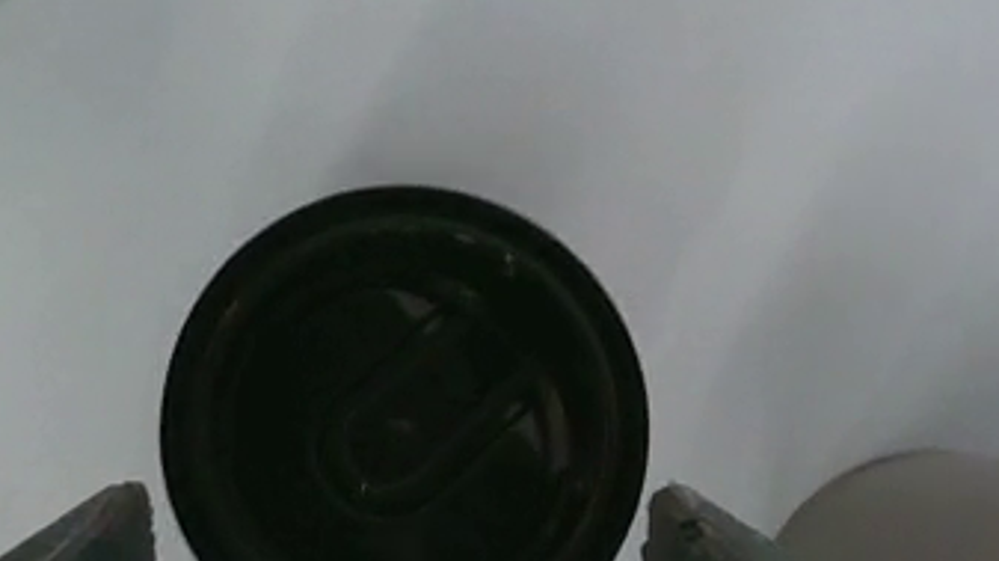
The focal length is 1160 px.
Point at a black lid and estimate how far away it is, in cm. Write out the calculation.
Pixel: (407, 402)
Endpoints: (164, 430), (644, 430)
Span in pixels = 644 − 164 = 480 px
True span ≈ 8.9 cm
Distance from the camera = focal length × true span / span in pixels = 1160 × 8.9 / 480 = 21.5 cm
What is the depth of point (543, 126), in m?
0.307
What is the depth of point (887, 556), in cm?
26.2
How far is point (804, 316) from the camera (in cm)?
31.2
